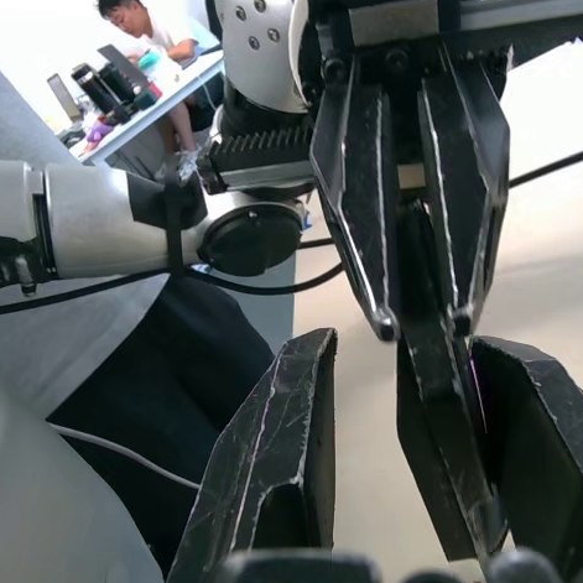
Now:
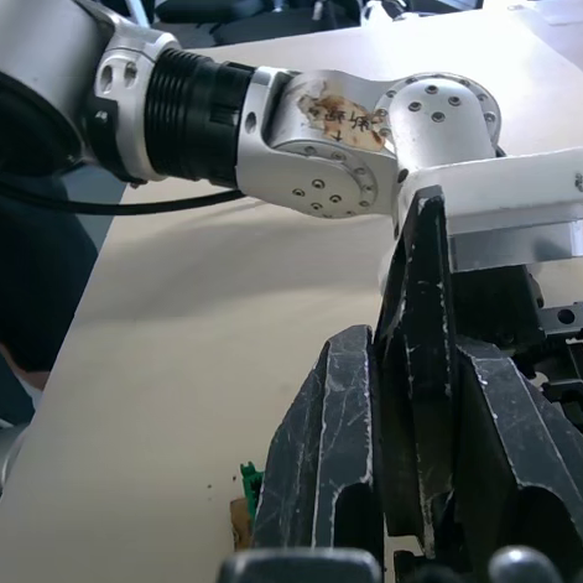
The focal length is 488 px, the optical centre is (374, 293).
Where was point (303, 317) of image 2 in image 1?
hidden
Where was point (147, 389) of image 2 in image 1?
[357, 504]
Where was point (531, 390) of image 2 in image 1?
on the gripper
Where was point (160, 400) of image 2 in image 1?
[367, 513]
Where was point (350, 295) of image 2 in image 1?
hidden
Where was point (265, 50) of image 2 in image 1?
hidden
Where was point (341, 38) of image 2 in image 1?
hidden
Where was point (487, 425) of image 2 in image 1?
on the gripper
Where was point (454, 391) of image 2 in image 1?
on the gripper
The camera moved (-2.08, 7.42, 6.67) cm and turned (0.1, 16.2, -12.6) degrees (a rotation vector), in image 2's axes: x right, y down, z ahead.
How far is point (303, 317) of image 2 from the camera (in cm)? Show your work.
In image 1: hidden, so can't triangulate
Depth: about 24.0 cm
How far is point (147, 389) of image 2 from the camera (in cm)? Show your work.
In image 1: (357, 504)
Lens distortion: small
Corrected for the turn = (357, 504) rotated by (-0.1, -16.2, 12.6) degrees = (164, 494)
Shift in y = 494 - 389 = 105 px
Pixels from centre = 494 - 293 = 201 px
Depth = (focal length * move down - pixels from centre * move ahead) / shift = (488 * 7.42 - 201 * 6.67) / 105 = (3620.96 - 1340.67) / 105 = 2280.29 / 105 = 21.7 cm
